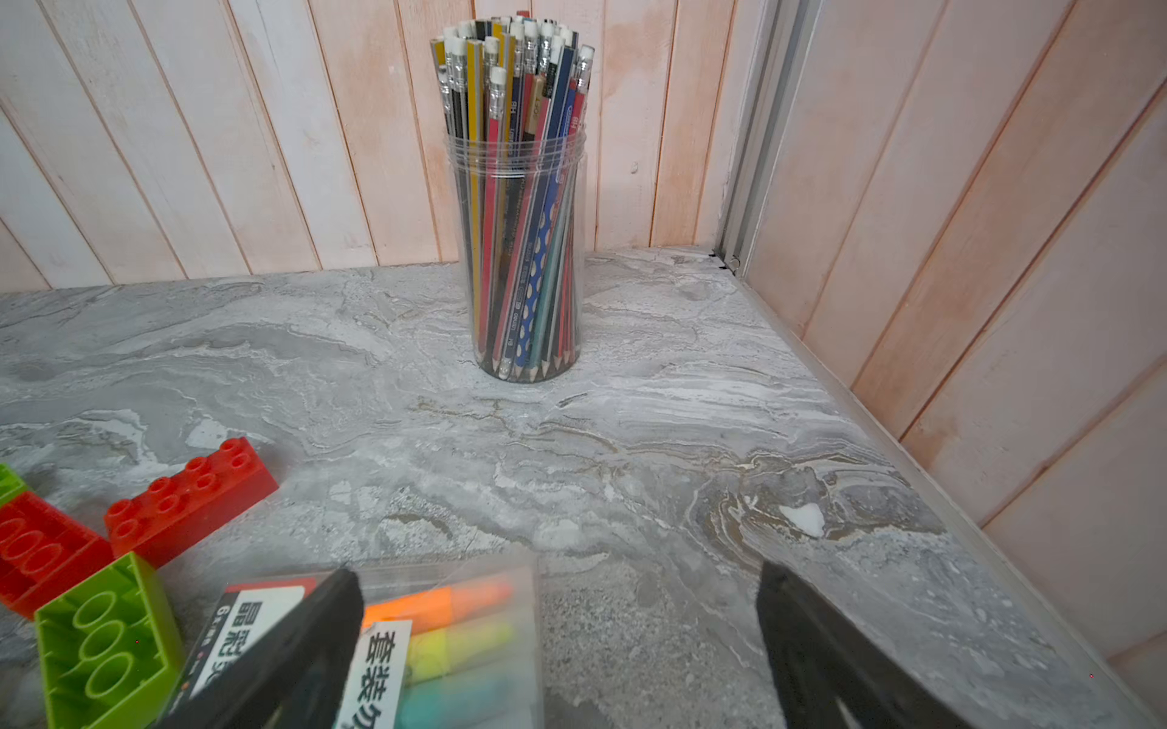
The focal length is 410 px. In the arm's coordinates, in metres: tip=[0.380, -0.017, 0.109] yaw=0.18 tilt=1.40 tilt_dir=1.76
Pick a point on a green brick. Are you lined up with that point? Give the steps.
Green brick: at (107, 631)
Where the gripper would land if lowered straight down: (559, 726)
Gap right in the picture ≈ -0.183 m
Gap up in the picture ≈ 0.025 m
Picture right, in the arm's axes = (cos(yaw), sin(yaw)) = (cos(0.18), sin(0.18)) = (0.984, 0.179)
Picture up, in the arm's axes = (-sin(yaw), cos(yaw)) = (-0.179, 0.984)
Move = gap right × picture right + gap up × picture up = -0.183 × (0.984, 0.179) + 0.025 × (-0.179, 0.984) = (-0.185, -0.008) m
Target = tip + move = (0.380, -0.017) + (-0.185, -0.008) = (0.195, -0.025) m
Distance to move = √((-0.185)² + (-0.008)²) = 0.185 m
Lined up (within 0.02 m)? 0.185 ≥ 0.02, so no
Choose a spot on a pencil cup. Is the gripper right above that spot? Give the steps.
Pencil cup: at (512, 178)
Where the gripper would land if lowered straight down: (559, 726)
Gap right in the picture ≈ -0.020 m
Gap up in the picture ≈ 0.181 m
Picture right, in the arm's axes = (cos(yaw), sin(yaw)) = (cos(0.18), sin(0.18)) = (0.984, 0.179)
Picture up, in the arm's axes = (-sin(yaw), cos(yaw)) = (-0.179, 0.984)
Move = gap right × picture right + gap up × picture up = -0.020 × (0.984, 0.179) + 0.181 × (-0.179, 0.984) = (-0.052, 0.175) m
Target = tip + move = (0.380, -0.017) + (-0.052, 0.175) = (0.328, 0.158) m
Distance to move = √((-0.052)² + 0.175²) = 0.183 m
Lined up (within 0.02 m)? 0.183 ≥ 0.02, so no
